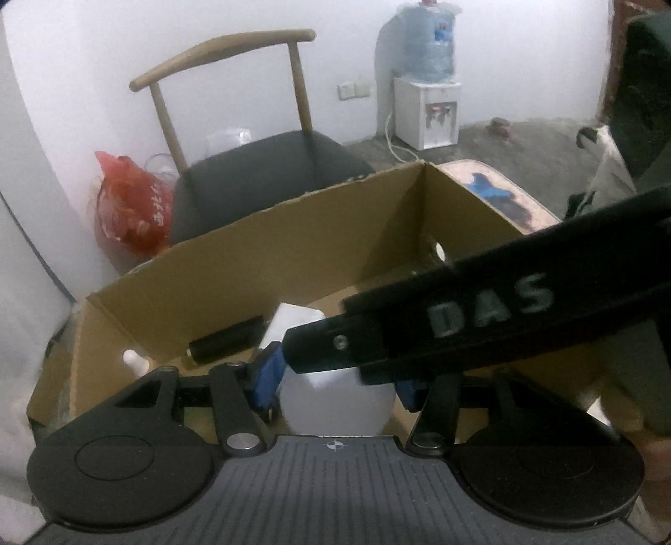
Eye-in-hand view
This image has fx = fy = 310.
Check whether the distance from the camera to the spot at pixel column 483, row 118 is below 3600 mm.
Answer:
Yes
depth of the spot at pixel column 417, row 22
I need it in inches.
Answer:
39.4 in
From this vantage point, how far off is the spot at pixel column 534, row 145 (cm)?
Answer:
147.3 cm
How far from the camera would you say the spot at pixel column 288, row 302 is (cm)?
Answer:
28.1 cm
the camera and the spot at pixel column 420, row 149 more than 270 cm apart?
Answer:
No
